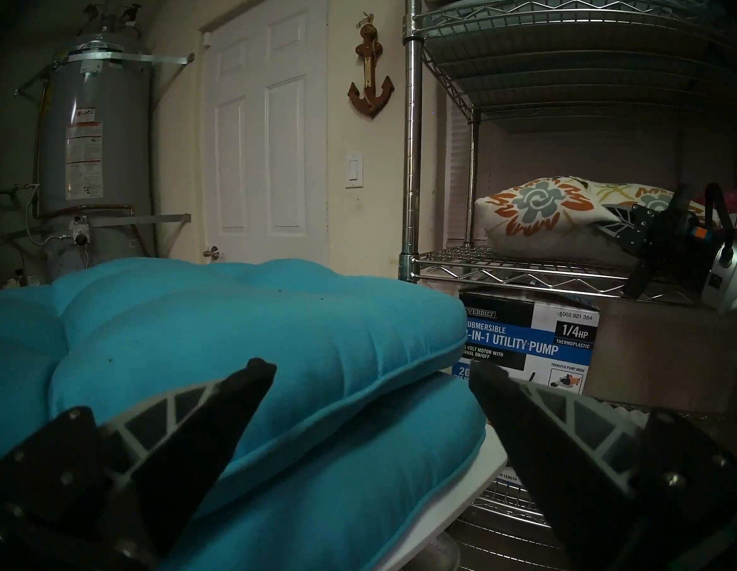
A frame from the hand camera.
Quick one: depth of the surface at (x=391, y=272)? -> Approximately 1048 millimetres.
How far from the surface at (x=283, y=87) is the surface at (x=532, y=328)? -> Approximately 1274 millimetres.
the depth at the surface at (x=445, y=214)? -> Approximately 965 millimetres.
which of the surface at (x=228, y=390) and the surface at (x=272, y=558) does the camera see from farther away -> The surface at (x=272, y=558).
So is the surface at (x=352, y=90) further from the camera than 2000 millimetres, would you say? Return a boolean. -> False
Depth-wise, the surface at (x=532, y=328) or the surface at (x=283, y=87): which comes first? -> The surface at (x=532, y=328).
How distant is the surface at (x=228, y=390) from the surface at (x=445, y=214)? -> Approximately 958 millimetres.
